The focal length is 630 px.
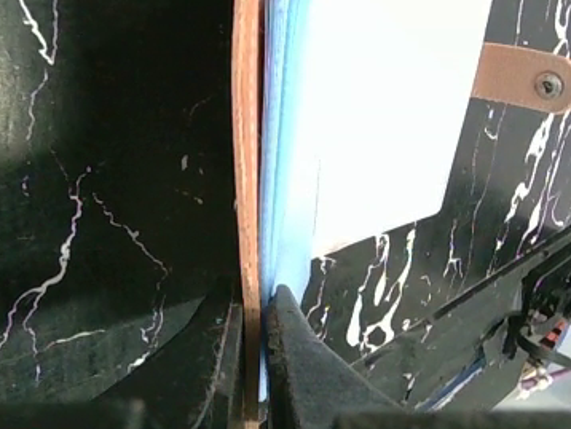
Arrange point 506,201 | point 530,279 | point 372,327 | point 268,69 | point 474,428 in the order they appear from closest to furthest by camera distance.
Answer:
point 474,428 < point 268,69 < point 372,327 < point 506,201 < point 530,279

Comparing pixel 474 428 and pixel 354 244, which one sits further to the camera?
pixel 354 244

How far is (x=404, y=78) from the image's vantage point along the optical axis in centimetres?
18.7

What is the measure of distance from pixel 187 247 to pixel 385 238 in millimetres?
107

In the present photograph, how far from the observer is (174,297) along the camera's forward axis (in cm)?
18.0

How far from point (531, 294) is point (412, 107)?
274mm

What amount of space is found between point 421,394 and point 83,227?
26.6 cm

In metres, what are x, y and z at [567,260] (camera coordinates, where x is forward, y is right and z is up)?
(0.451, 0.201, -0.033)

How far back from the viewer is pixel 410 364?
12.99 inches

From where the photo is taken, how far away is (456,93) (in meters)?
0.207

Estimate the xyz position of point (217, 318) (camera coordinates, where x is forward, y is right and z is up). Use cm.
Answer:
(11.4, -1.2, -1.9)

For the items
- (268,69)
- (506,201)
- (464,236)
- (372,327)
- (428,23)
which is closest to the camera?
(268,69)

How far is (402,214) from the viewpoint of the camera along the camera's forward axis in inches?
8.94

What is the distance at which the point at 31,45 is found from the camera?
0.123 meters

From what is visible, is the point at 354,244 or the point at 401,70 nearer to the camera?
the point at 401,70

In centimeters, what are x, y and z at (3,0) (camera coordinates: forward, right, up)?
(11.6, -5.3, 4.0)

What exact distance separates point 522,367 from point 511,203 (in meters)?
0.208

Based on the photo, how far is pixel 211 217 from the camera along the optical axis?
7.03 inches

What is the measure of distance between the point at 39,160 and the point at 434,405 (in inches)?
12.14

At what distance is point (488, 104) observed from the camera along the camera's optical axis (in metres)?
0.285

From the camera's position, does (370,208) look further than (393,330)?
No

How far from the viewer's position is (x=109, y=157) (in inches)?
5.75
